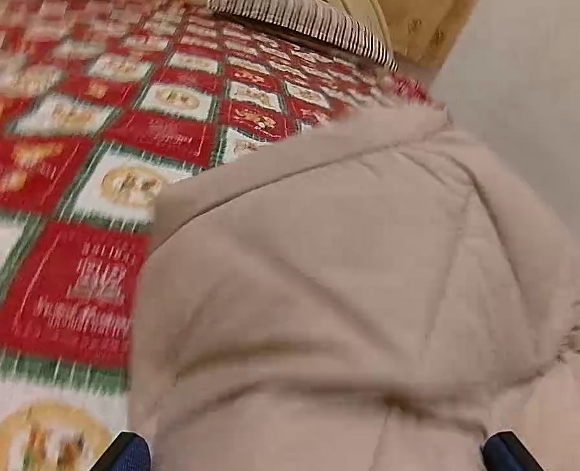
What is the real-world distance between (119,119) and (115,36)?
1.326ft

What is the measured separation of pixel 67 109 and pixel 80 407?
0.309m

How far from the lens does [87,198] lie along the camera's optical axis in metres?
0.242

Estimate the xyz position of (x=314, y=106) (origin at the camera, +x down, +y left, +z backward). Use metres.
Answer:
(-0.208, -0.037, -0.617)

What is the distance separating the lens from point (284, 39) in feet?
4.041

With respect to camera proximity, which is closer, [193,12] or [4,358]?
[4,358]

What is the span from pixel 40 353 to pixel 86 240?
0.083 metres

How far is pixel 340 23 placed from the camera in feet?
4.006

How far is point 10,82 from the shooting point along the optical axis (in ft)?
1.145

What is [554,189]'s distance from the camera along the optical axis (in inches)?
57.98

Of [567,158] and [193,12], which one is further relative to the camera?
[567,158]

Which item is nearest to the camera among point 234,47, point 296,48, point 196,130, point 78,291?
point 78,291

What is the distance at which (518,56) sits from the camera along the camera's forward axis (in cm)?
169.7

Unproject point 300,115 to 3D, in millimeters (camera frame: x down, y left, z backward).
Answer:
(-173, -12, -552)

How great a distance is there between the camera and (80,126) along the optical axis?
0.314 m

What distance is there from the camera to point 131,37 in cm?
63.4

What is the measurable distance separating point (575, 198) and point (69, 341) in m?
1.766

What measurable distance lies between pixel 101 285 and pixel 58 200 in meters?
0.083

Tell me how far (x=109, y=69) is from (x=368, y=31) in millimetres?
1093

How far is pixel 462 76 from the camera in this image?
5.799 ft

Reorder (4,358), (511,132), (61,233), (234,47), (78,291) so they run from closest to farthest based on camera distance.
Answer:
(4,358) < (78,291) < (61,233) < (234,47) < (511,132)

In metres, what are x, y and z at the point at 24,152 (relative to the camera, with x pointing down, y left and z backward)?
(-0.076, 0.205, -0.258)
